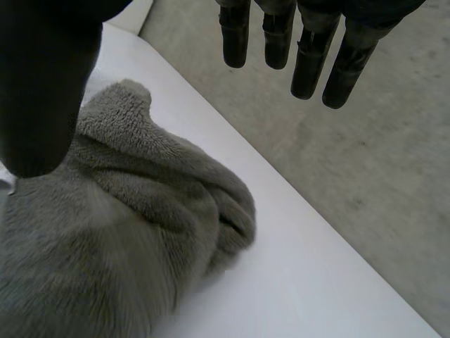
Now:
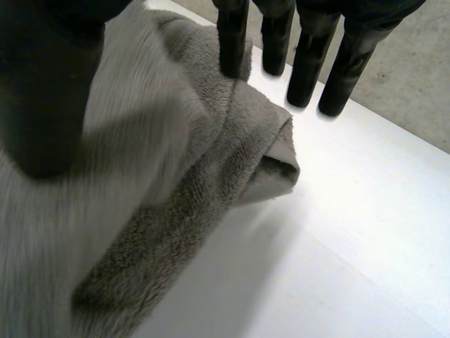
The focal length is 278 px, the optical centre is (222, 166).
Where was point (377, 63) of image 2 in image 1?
[355, 186]
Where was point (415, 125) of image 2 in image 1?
[383, 266]
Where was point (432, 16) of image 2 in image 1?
[417, 158]
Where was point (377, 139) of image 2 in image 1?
[338, 285]
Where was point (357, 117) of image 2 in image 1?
[322, 247]
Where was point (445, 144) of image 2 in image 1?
[413, 297]
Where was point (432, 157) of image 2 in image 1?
[398, 318]
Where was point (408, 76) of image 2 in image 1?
[384, 211]
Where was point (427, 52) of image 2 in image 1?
[408, 193]
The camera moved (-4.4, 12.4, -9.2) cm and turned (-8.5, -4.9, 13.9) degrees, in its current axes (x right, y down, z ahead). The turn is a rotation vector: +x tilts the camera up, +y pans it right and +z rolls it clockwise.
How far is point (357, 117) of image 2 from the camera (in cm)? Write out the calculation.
Same point in image 1: (322, 247)
Lens distortion: small
Corrected for the turn = (322, 247) rotated by (8.5, 4.9, -13.9) degrees = (359, 177)
Shift in y = 177 − 117 = 60 px
Pixels from centre = 177 − 166 = 11 px
Depth = (focal length × move down − pixels from centre × move ahead) ÷ shift = (278 × 12.4 − 11 × (-9.2)) ÷ 60 = (3447.2 − (-101.2)) ÷ 60 = 3548.4 ÷ 60 = 59.1 cm
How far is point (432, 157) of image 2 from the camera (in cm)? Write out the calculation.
Same point in image 1: (398, 318)
Lens distortion: small
Corrected for the turn = (398, 318) rotated by (8.5, 4.9, -13.9) degrees = (449, 228)
Shift in y = 228 − 157 = 71 px
Pixels from centre = 228 − 166 = 62 px
Depth = (focal length × move down − pixels from centre × move ahead) ÷ shift = (278 × 12.4 − 62 × (-9.2)) ÷ 71 = (3447.2 − (-570.4)) ÷ 71 = 4017.6 ÷ 71 = 56.6 cm
